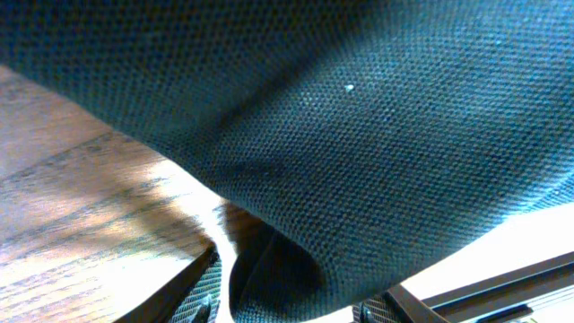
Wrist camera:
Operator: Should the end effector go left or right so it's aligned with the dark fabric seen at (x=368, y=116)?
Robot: Right, judging by the image.
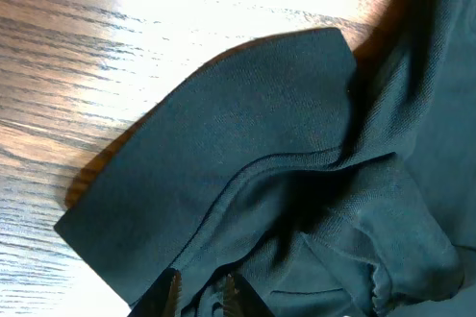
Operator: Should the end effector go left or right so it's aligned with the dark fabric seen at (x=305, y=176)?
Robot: Right, judging by the image.
